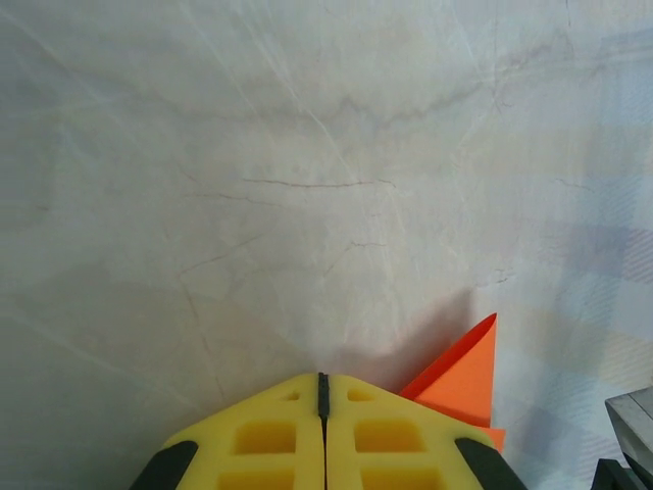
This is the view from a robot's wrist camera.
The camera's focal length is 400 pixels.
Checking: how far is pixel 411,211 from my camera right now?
Around 0.11 meters

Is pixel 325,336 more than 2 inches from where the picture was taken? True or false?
True

